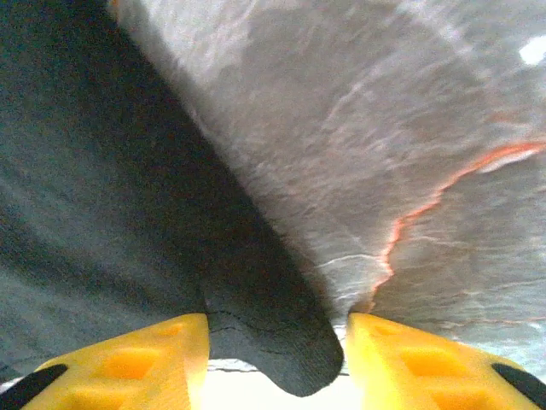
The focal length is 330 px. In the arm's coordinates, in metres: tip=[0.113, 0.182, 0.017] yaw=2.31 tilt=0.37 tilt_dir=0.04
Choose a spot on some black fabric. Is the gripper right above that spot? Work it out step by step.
Black fabric: pixel (130, 231)
Spot straight below the gripper: (277, 327)
Gap right in the picture ≈ -0.034 m
Gap up in the picture ≈ 0.032 m
Picture right, in the arm's axes = (cos(yaw), sin(yaw)) = (cos(2.31), sin(2.31)) = (-0.674, 0.739)
Picture up, in the arm's axes = (-sin(yaw), cos(yaw)) = (-0.739, -0.674)
Move = gap right · picture right + gap up · picture up = -0.034 · (-0.674, 0.739) + 0.032 · (-0.739, -0.674) = (-0.001, -0.047) m
New position = tip + move = (0.113, 0.182) + (-0.001, -0.047) = (0.112, 0.135) m
Distance to move = √((-0.001)² + (-0.047)²) = 0.047 m
Lined up (within 0.02 m)? 0.047 ≥ 0.02, so no
